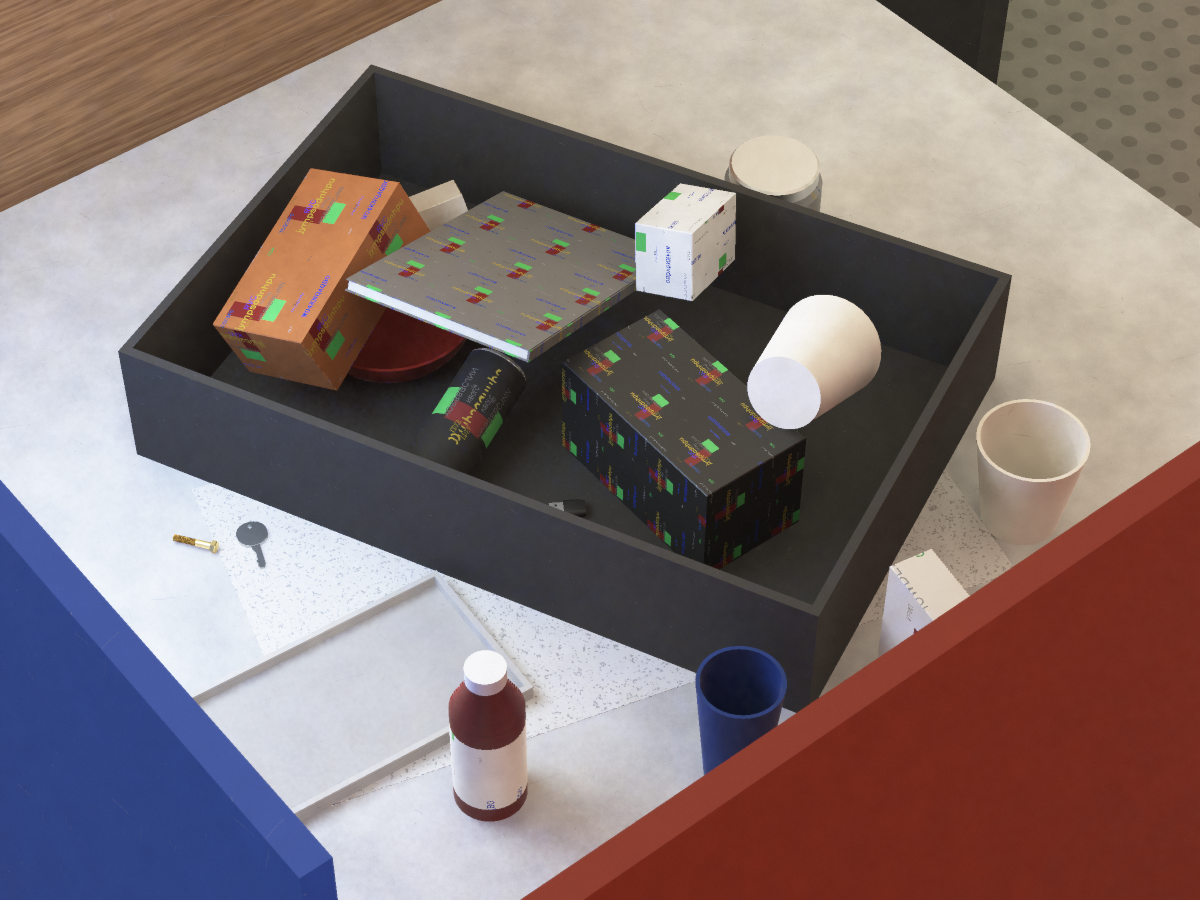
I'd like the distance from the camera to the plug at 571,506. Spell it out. Two hundred ten centimetres
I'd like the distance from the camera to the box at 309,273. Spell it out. Two hundred nine centimetres
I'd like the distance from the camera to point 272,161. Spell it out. Two hundred thirty-nine centimetres
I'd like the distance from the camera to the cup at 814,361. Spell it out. Two hundred one centimetres
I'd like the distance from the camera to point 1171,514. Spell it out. One hundred fifty-one centimetres
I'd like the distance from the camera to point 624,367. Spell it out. Two hundred seven centimetres
